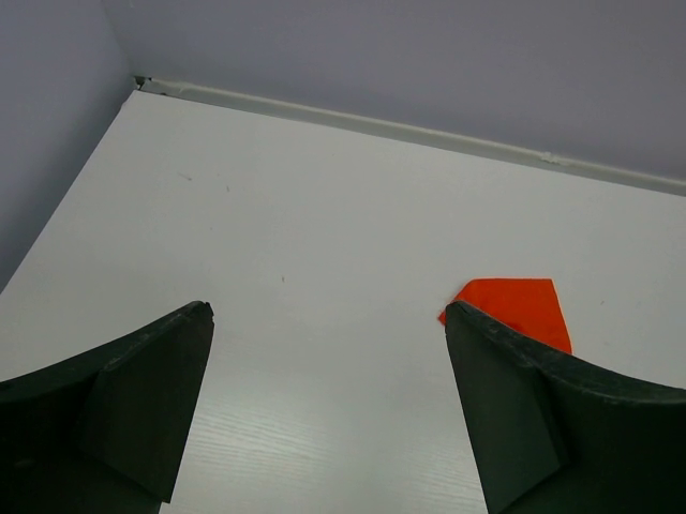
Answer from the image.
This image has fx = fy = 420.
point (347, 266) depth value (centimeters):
47.5
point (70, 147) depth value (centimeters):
52.7
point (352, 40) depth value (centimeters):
51.4
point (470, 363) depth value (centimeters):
12.3
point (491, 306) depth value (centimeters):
45.6
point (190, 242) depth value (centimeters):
47.4
